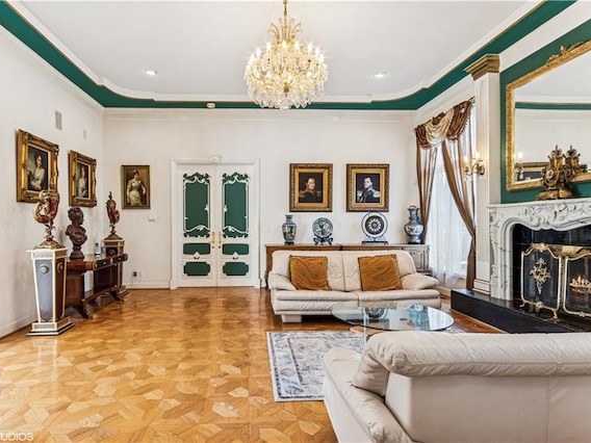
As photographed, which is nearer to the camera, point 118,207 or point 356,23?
point 356,23

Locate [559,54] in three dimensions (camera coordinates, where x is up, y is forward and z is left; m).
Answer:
(1.66, 3.67, -2.61)

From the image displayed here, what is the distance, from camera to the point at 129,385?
108 inches

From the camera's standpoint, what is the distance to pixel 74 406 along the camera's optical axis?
2.41 metres

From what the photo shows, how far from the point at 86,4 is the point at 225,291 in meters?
4.49

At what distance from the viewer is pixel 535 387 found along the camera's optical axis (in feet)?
4.32

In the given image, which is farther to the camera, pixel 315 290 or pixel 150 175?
pixel 150 175

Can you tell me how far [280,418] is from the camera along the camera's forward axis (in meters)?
2.30

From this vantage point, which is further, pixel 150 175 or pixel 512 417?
pixel 150 175

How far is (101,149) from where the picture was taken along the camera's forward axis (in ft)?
21.1

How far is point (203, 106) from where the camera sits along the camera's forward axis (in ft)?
21.0

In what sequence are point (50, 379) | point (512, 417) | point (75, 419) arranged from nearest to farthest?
point (512, 417) → point (75, 419) → point (50, 379)

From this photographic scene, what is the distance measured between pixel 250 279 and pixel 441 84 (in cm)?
456

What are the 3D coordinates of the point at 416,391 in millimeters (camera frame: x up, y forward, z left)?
(-597, 1285, -424)

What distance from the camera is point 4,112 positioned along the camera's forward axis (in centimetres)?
385

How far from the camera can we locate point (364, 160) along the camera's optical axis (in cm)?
687

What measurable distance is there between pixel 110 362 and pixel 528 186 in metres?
4.61

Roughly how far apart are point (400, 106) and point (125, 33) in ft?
15.1

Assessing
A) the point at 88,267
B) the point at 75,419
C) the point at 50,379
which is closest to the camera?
the point at 75,419

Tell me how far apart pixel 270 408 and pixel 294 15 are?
3603mm

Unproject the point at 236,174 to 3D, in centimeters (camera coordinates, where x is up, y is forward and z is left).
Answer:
(89, 674, 111)

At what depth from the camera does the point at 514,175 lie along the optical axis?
430cm

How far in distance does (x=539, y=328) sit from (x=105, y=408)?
379 cm
